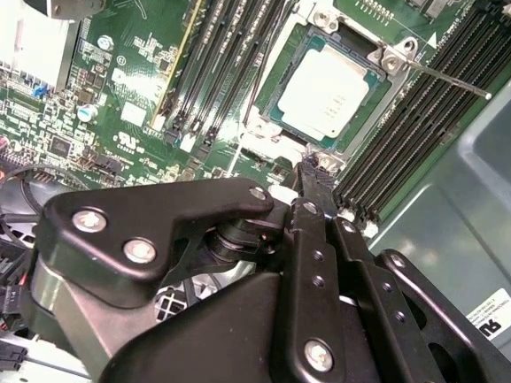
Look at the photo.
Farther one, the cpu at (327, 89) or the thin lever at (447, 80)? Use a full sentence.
When the cpu at (327, 89) and the thin lever at (447, 80) are compared by camera distance, the farther is the cpu.
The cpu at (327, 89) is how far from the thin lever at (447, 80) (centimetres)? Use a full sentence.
The actual distance between the thin lever at (447, 80) and the cpu at (327, 89) is close to 6.6 cm.
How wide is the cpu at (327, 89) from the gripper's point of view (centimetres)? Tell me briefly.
For the cpu at (327, 89), the width is 4.3 cm.
